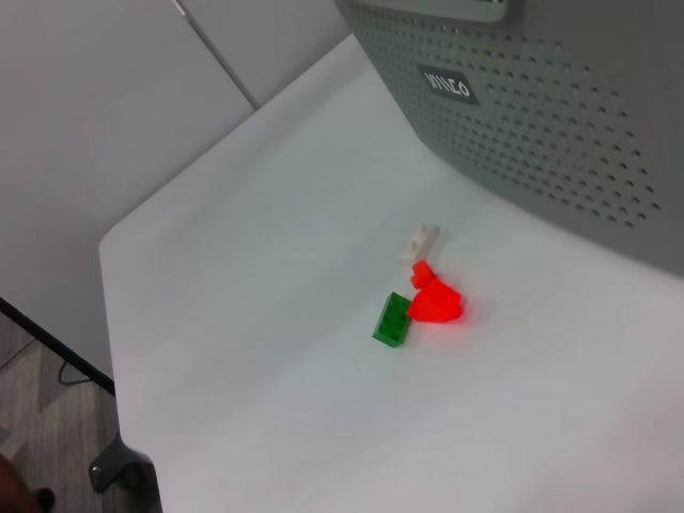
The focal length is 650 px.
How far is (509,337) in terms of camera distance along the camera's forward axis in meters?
0.357

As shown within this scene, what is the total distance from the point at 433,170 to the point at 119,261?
392 millimetres

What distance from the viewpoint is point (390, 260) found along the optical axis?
0.459m

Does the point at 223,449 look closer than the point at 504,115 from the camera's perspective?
No

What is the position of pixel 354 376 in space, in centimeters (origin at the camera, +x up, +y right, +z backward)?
(-7.3, 0.4, -40.1)

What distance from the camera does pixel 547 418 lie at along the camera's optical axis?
12.29 inches

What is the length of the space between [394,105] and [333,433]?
13.57 inches

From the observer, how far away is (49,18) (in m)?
0.672

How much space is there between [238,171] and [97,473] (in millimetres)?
1176

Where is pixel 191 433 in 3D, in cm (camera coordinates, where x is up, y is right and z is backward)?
(-12.1, -10.9, -45.1)

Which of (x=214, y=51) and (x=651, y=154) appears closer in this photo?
(x=651, y=154)

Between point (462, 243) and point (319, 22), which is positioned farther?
point (319, 22)

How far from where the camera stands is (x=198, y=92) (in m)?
0.775

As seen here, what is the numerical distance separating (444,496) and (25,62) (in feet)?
2.031

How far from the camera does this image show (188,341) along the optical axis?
53.3 cm

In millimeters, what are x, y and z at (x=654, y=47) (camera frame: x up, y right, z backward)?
(70, 101, -216)

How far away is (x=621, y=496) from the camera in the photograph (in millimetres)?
271

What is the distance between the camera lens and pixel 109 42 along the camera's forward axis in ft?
2.319

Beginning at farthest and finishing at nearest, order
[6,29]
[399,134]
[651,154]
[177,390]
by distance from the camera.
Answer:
[6,29] > [399,134] > [177,390] > [651,154]

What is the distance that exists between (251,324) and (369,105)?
0.267 m

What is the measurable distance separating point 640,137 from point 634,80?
0.029 meters

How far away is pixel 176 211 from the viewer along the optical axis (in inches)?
28.67

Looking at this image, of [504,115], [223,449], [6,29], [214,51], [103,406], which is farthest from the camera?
[103,406]
